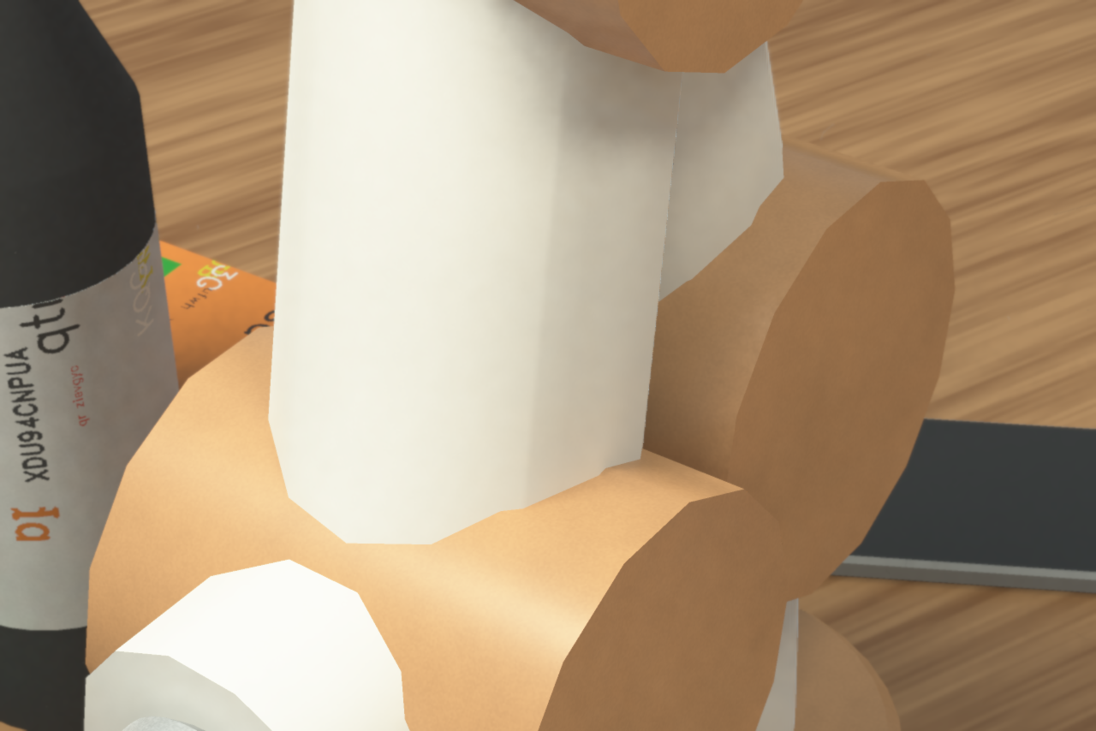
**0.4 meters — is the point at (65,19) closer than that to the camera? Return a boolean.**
false

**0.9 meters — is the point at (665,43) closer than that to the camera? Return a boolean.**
true

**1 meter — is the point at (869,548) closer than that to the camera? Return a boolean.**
true

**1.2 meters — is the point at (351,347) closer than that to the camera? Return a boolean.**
true

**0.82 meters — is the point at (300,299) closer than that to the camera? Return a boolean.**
true

